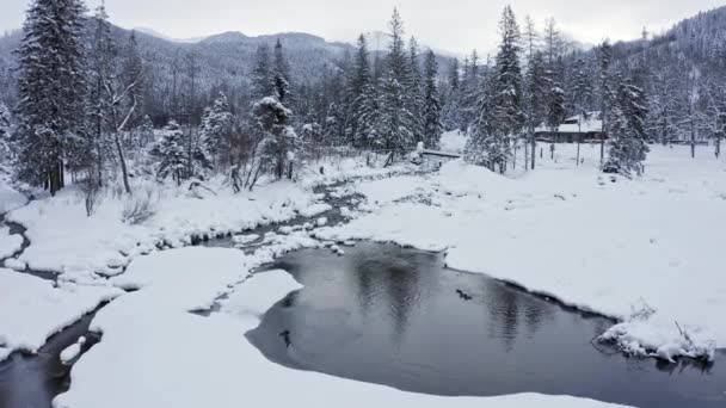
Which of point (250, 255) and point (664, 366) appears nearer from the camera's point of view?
point (664, 366)

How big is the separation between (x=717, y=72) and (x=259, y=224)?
273 feet

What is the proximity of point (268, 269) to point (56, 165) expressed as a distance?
17.9m

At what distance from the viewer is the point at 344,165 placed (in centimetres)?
4428

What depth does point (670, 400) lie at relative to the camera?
924 cm

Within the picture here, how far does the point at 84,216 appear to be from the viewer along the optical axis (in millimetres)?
21672

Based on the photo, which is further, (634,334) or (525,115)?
(525,115)

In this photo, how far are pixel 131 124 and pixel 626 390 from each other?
146 feet

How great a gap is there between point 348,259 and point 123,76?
19.3 m

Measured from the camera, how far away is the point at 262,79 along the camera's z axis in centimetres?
3922

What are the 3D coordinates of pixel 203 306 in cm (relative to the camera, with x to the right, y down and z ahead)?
(-466, 299, 1349)

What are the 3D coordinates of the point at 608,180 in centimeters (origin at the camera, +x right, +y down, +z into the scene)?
(1817, -172, 3416)

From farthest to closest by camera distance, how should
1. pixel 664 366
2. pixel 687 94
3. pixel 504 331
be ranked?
pixel 687 94 > pixel 504 331 > pixel 664 366

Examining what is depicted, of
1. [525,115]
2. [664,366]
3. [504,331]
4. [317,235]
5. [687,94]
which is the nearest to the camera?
[664,366]

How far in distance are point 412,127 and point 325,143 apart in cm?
1081

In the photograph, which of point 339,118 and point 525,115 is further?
point 339,118

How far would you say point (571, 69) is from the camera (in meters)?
79.6

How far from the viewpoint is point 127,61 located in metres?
28.2

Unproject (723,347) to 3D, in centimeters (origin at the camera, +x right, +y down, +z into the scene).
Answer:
(879, 351, 1127)

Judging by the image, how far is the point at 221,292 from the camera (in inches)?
579

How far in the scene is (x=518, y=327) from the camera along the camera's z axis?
12852 millimetres

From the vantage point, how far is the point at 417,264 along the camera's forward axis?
18.9m

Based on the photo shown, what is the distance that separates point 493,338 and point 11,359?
1150 centimetres
